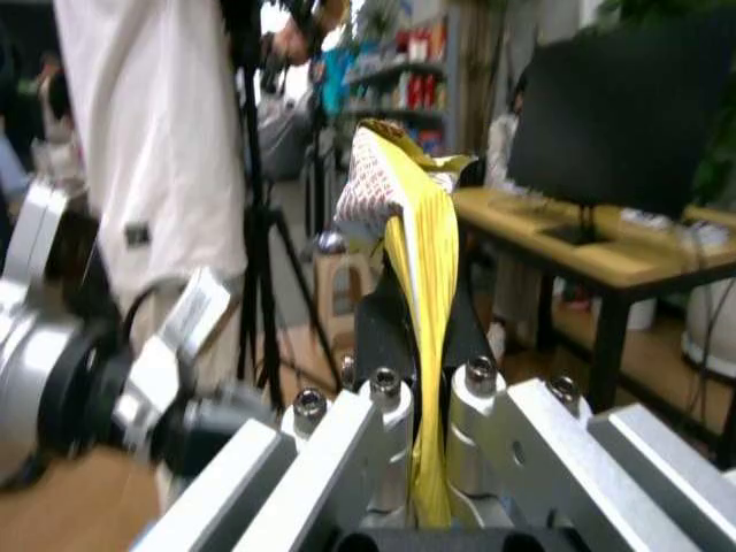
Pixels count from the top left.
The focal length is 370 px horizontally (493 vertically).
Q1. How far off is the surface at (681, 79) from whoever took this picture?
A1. 0.889 m

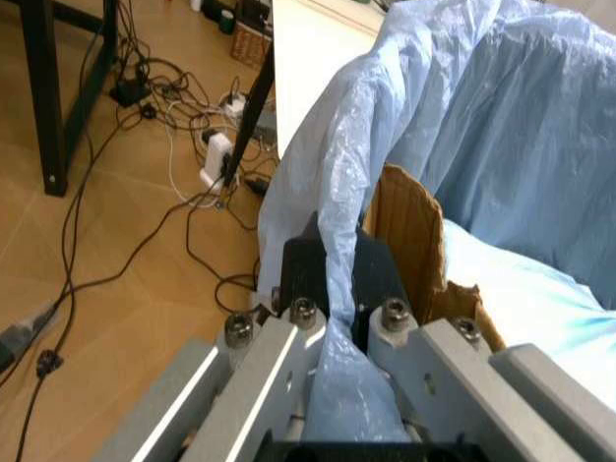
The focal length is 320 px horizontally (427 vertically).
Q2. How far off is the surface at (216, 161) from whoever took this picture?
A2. 1.307 m

